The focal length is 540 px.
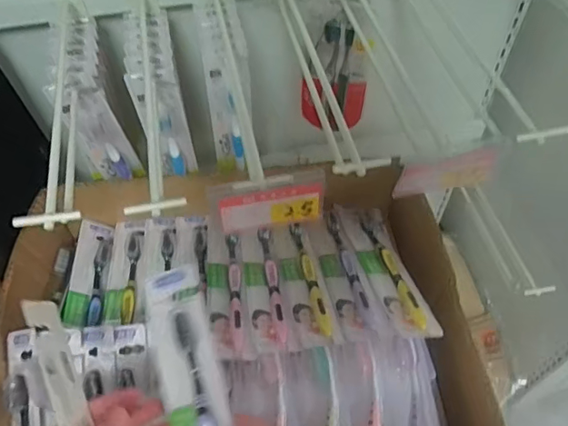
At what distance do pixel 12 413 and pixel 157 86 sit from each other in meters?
0.310

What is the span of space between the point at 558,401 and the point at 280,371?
32.68 inches

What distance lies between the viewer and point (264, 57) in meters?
0.641

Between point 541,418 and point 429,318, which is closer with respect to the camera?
point 429,318

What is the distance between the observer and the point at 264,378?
0.490m

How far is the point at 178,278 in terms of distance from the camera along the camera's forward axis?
0.425 meters

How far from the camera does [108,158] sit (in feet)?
1.808

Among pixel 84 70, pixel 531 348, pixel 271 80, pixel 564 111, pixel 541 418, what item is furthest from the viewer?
pixel 541 418

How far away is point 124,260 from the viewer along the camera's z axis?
593 millimetres

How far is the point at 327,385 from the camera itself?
0.491 metres

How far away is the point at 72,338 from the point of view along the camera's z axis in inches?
19.00

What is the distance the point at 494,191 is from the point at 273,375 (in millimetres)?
573

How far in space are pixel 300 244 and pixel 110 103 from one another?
0.796 feet

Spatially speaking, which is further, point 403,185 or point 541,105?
point 541,105

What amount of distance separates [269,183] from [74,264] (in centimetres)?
32.6

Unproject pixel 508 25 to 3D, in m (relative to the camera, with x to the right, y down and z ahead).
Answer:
(0.290, -0.242, 0.696)

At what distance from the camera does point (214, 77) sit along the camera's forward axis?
51.9 cm

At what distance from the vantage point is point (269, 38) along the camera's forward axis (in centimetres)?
62.8

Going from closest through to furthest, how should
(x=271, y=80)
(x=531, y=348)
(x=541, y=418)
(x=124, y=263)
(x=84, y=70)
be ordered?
(x=84, y=70) → (x=124, y=263) → (x=271, y=80) → (x=531, y=348) → (x=541, y=418)

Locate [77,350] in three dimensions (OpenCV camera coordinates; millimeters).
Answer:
(-183, 121, 482)

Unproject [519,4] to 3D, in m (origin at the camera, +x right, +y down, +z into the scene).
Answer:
(0.296, -0.262, 0.677)

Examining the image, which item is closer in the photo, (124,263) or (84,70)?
(84,70)

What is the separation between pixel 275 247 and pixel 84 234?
0.221 meters
